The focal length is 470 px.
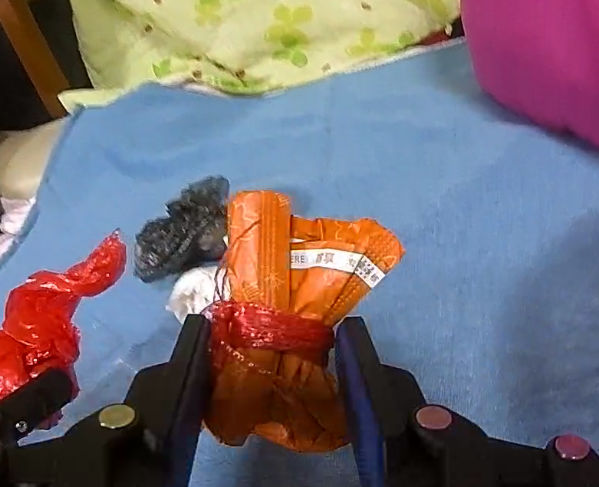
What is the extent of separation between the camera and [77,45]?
3.472 feet

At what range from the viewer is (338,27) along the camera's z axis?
79.4cm

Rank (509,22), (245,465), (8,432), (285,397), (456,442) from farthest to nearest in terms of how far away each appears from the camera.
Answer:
(509,22), (245,465), (8,432), (285,397), (456,442)

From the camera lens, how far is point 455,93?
51.6 centimetres

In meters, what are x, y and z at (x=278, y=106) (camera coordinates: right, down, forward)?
(-0.030, -0.199, 0.668)

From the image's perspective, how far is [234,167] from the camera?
557 millimetres

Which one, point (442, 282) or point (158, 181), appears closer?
point (442, 282)

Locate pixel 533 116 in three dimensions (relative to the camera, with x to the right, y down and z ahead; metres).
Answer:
(0.219, -0.113, 0.388)

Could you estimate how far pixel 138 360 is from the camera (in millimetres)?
356

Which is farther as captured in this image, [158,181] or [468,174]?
[158,181]

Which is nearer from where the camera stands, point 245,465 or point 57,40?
point 245,465

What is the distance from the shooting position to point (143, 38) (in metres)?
1.00

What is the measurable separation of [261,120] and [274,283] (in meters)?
0.55

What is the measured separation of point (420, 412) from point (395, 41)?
805 millimetres

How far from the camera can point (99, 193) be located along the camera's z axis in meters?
0.66

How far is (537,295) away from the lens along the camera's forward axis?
0.27 metres

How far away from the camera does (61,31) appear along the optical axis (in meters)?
1.00

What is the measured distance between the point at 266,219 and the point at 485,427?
174 mm

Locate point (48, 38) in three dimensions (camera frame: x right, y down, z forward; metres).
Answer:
(-0.618, -0.498, 0.964)

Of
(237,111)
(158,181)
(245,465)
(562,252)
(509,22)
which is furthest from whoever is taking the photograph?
(237,111)

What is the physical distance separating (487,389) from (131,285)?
338 millimetres

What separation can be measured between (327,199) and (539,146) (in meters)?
0.20

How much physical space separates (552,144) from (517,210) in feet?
0.29
